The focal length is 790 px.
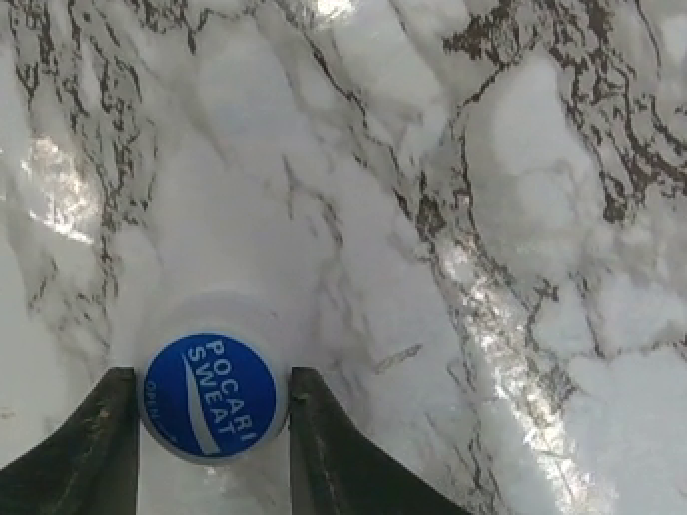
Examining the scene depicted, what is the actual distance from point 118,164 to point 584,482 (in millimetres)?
111

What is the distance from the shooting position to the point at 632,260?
0.152 m

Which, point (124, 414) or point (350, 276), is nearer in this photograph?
point (124, 414)

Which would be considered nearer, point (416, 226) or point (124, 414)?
point (124, 414)

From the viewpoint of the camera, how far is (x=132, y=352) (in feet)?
0.508

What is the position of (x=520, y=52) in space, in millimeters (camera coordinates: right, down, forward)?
(31, -36, 144)

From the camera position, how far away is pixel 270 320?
15.2cm

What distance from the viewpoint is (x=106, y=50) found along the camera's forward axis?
14.2 cm

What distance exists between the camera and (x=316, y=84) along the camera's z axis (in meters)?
0.144

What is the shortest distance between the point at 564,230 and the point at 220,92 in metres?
0.068

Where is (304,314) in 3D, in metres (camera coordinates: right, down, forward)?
(-0.008, 0.011, 0.153)

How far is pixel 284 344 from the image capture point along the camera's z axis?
6.08 inches

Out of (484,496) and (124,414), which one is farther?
(484,496)

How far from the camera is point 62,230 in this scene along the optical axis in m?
0.149

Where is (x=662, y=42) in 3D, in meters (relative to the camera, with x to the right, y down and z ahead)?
(0.055, -0.037, 0.144)

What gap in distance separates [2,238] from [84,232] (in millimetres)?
17

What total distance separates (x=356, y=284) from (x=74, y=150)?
0.196 feet

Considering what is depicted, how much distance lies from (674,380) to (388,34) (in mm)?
85

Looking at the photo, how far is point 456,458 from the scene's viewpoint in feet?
0.525

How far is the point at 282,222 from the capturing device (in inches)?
5.89

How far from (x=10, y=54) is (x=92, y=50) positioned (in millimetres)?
16
